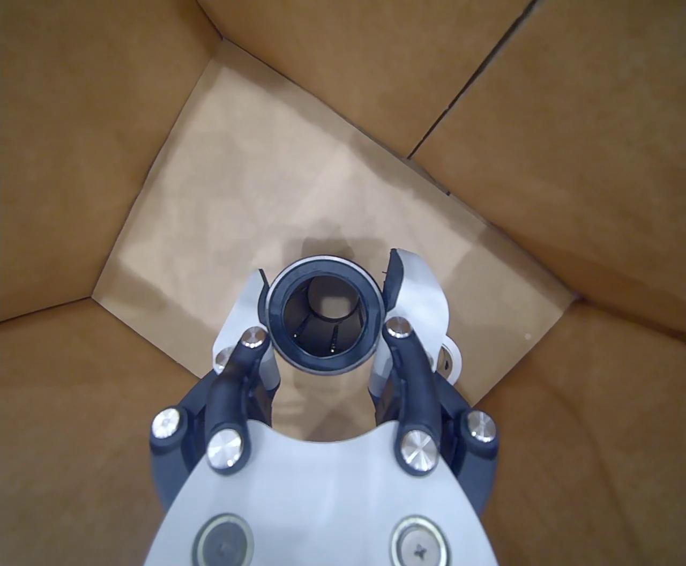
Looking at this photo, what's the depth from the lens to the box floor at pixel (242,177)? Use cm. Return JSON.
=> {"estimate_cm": 16.6}
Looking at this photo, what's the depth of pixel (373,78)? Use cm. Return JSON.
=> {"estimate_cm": 9.8}
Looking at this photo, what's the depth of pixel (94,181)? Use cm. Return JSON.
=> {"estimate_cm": 13.4}
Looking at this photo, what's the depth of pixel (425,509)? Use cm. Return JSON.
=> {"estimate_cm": 4.8}
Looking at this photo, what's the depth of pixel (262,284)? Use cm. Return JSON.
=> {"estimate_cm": 10.9}
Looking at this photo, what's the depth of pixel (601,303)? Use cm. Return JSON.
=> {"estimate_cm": 13.8}
